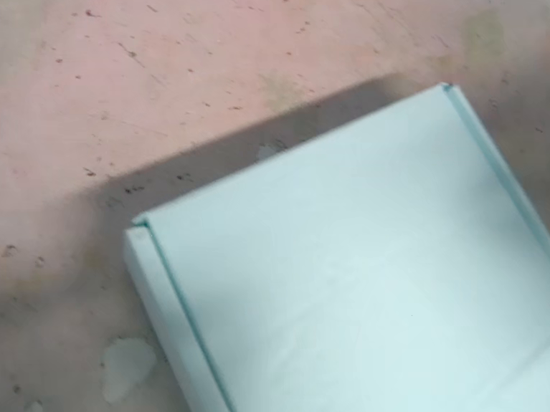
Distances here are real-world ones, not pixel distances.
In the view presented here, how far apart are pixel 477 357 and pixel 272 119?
0.126 meters

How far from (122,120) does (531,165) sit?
0.224 m

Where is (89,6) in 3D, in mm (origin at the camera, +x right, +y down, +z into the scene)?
(-87, -86, 214)

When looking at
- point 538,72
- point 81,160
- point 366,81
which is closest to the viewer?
point 81,160

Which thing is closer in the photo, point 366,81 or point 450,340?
point 450,340

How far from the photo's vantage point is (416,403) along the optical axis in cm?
16.5

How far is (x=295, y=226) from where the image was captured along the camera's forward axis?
16.9cm

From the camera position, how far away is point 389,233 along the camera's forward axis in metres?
0.182

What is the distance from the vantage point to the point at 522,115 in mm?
290

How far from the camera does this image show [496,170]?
0.209 m

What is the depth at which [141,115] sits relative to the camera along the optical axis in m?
0.207

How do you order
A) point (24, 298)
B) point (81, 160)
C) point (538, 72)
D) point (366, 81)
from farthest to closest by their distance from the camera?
point (538, 72) > point (366, 81) > point (81, 160) > point (24, 298)

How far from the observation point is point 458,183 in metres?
0.200

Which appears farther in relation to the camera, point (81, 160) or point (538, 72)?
point (538, 72)

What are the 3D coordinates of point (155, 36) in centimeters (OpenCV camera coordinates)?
(-5.7, -7.5, 22.2)

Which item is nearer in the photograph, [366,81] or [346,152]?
[346,152]

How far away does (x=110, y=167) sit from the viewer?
19.6cm

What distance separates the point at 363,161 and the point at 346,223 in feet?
0.084

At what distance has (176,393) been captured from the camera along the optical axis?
0.180 m

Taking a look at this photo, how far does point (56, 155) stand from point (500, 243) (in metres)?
0.181

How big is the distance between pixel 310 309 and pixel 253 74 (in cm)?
11.9

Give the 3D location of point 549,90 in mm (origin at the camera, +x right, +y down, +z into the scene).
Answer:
(169, -67, 305)

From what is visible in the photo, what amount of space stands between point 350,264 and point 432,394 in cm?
4.7
